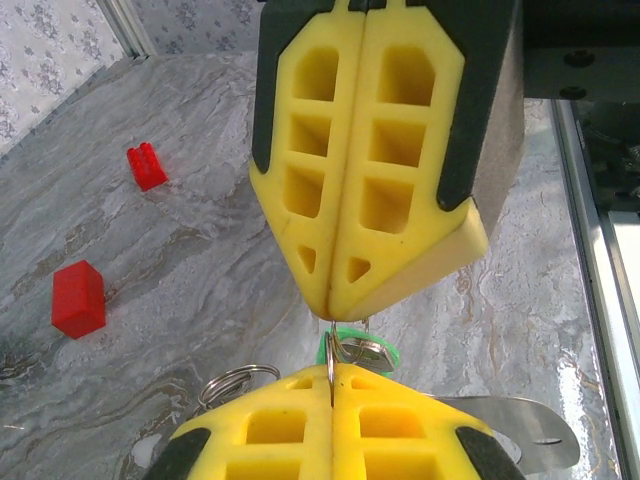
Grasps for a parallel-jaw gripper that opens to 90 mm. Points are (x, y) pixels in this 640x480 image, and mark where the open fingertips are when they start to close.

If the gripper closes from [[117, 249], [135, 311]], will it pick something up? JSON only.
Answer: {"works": false, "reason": "misses"}

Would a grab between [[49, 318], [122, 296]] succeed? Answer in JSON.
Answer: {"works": true}

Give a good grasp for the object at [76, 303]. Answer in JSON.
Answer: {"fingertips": [[47, 322], [122, 281]]}

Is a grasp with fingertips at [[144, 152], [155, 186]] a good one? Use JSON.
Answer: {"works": true}

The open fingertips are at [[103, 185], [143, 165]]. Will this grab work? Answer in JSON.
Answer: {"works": false, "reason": "finger_hits_object"}

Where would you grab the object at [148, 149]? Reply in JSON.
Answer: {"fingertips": [[128, 178], [168, 159]]}

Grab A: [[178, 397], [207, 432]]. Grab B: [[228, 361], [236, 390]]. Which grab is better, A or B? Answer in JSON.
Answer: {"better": "B", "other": "misses"}

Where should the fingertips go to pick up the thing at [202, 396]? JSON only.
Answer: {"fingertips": [[220, 362], [236, 393]]}

